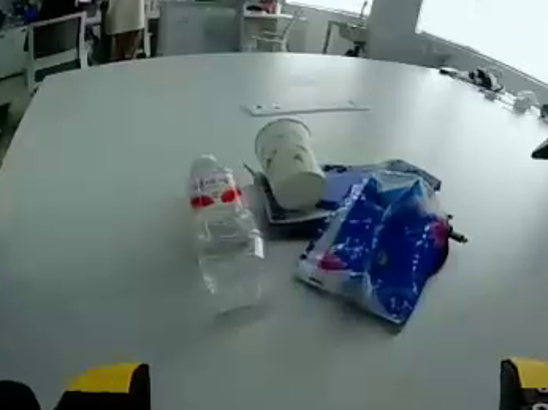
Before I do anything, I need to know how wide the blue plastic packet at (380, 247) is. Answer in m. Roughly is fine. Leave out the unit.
0.11
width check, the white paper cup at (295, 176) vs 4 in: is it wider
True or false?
false
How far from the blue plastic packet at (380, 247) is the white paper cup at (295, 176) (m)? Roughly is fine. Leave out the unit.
0.10
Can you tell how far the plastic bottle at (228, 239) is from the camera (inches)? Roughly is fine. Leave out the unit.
10
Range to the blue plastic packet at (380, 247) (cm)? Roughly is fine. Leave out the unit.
29
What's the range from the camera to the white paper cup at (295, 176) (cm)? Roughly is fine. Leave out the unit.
31
